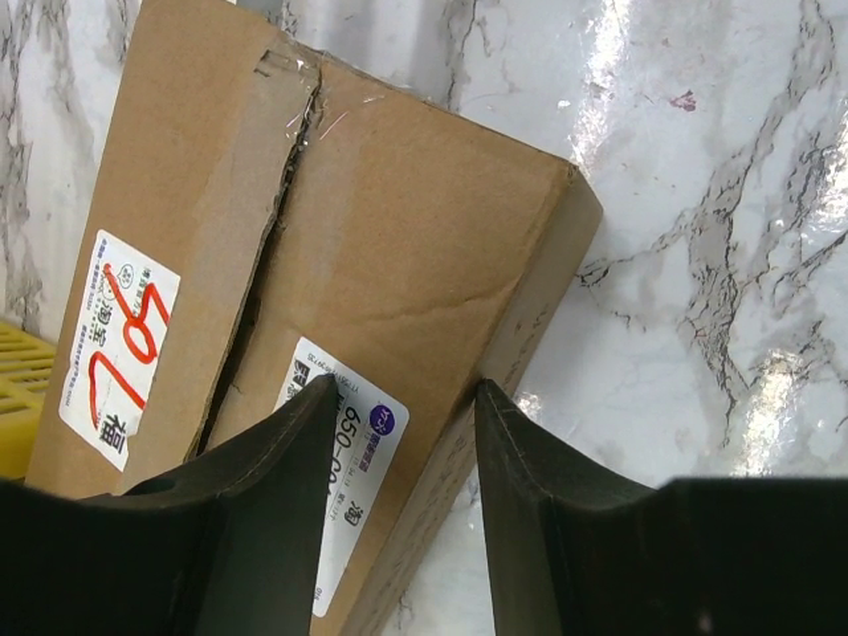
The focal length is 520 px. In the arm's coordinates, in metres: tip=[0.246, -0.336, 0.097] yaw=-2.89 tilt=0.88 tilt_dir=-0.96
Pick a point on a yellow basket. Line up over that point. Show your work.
Yellow basket: pixel (24, 357)
Spot straight below the gripper: (405, 389)
Gap right in the picture ~ -0.261 m
Gap up in the picture ~ -0.009 m, ignoring height (the point only appears above the landing spot because of the viewpoint)
Picture right, in the arm's axes = (cos(yaw), sin(yaw)) = (cos(-2.89), sin(-2.89)) = (-0.969, -0.249)
Picture up, in the arm's axes = (-sin(yaw), cos(yaw)) = (0.249, -0.969)
Move = gap right * picture right + gap up * picture up = -0.261 * (-0.969, -0.249) + (-0.009) * (0.249, -0.969) = (0.251, 0.074) m
Target = tip + move = (0.246, -0.336) + (0.251, 0.074) = (0.497, -0.262) m
Distance to move = sqrt(0.251**2 + 0.074**2) = 0.262 m
Lined up before the move (within 0.02 m)? 0.262 >= 0.02, so no
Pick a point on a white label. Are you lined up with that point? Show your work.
White label: pixel (130, 292)
Spot straight below the gripper: (405, 389)
Gap right in the picture ~ -0.095 m
Gap up in the picture ~ 0.028 m
Picture right, in the arm's axes = (cos(yaw), sin(yaw)) = (cos(-2.89), sin(-2.89)) = (-0.969, -0.249)
Picture up, in the arm's axes = (-sin(yaw), cos(yaw)) = (0.249, -0.969)
Move = gap right * picture right + gap up * picture up = -0.095 * (-0.969, -0.249) + 0.028 * (0.249, -0.969) = (0.099, -0.003) m
Target = tip + move = (0.246, -0.336) + (0.099, -0.003) = (0.345, -0.339) m
Distance to move = sqrt(0.099**2 + (-0.003)**2) = 0.099 m
Lined up (within 0.02 m)? 0.099 >= 0.02, so no
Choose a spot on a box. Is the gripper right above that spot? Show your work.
Box: pixel (322, 224)
Spot straight below the gripper: (405, 389)
Gap right in the picture ~ -0.021 m
Gap up in the picture ~ 0.047 m
Picture right, in the arm's axes = (cos(yaw), sin(yaw)) = (cos(-2.89), sin(-2.89)) = (-0.969, -0.249)
Picture up, in the arm's axes = (-sin(yaw), cos(yaw)) = (0.249, -0.969)
Move = gap right * picture right + gap up * picture up = -0.021 * (-0.969, -0.249) + 0.047 * (0.249, -0.969) = (0.032, -0.040) m
Target = tip + move = (0.246, -0.336) + (0.032, -0.040) = (0.278, -0.376) m
Distance to move = sqrt(0.032**2 + (-0.040)**2) = 0.051 m
Lined up (within 0.02 m)? 0.051 >= 0.02, so no
